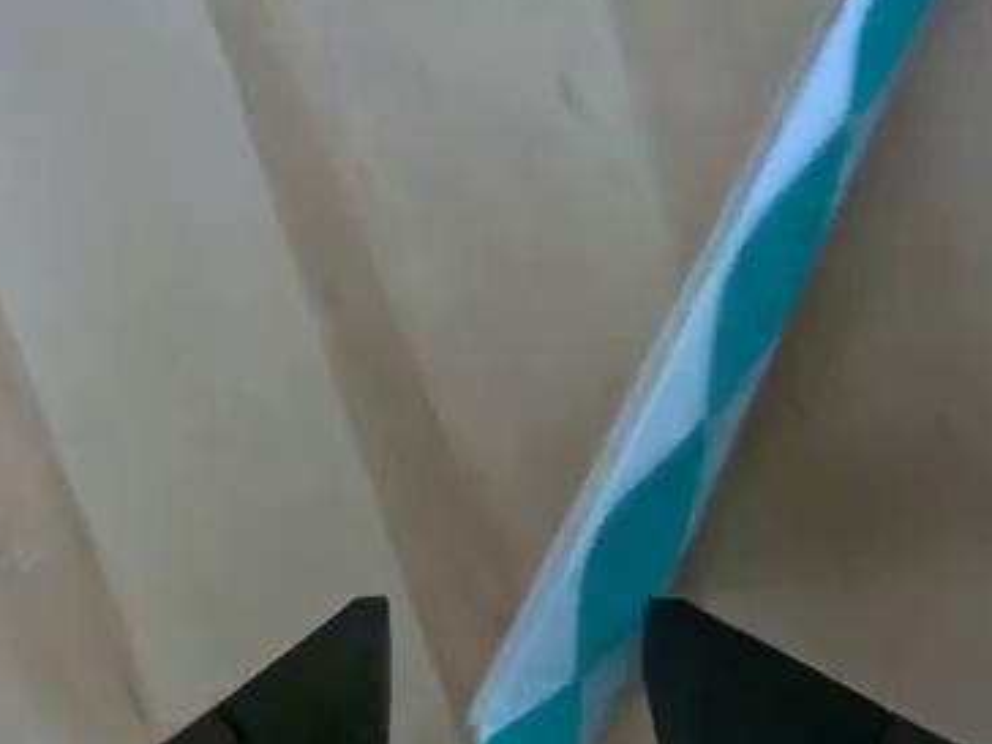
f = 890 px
Relative to the gripper, is the teal-and-white faceted handle located at (734,339) on the left? (yes/no)
no
What's the remaining forward stroke to the teal-and-white faceted handle located at (734,339)? Tell me briefly.
Something like 0.6cm.
In the gripper's frame of reference, is the teal-and-white faceted handle located at (734,339) up or down from the jaws' axis, and how much? Tell me briefly.
Move 3.6cm up.
